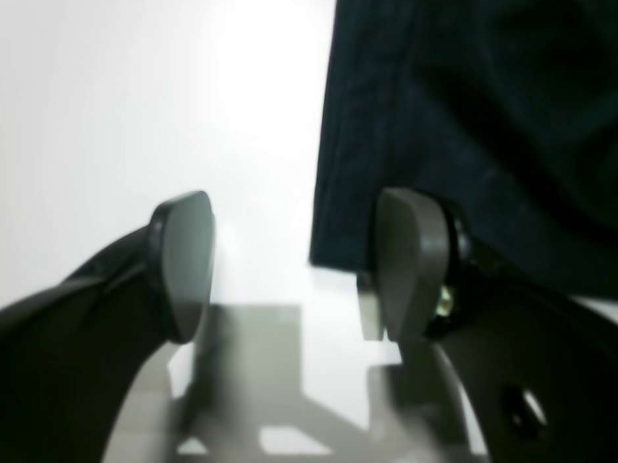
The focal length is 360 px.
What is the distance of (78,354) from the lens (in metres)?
0.062

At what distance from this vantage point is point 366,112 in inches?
5.29

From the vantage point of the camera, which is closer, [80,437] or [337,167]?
[80,437]

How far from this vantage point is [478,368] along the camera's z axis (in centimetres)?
7.7

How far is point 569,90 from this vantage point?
5.45 inches

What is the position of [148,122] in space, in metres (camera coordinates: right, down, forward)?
(-0.063, -0.043, 0.140)

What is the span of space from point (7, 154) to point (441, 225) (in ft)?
0.539

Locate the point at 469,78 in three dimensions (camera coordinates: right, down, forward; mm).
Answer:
(61, -59, 137)

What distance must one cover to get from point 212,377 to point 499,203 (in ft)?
0.395

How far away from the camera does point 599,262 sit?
12.8cm

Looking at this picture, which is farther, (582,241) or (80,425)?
(582,241)

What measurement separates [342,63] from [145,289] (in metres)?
0.108

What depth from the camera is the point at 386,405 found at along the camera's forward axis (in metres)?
0.122

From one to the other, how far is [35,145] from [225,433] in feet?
0.436

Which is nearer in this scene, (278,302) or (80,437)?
(80,437)

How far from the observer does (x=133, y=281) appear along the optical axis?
0.073 m

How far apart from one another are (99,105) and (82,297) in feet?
0.360

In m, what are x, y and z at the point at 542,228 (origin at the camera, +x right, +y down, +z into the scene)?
(0.084, -0.001, 0.129)

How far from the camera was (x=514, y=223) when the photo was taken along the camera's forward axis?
5.00 inches

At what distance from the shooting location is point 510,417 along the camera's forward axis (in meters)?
0.069

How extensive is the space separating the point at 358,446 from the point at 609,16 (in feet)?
0.623
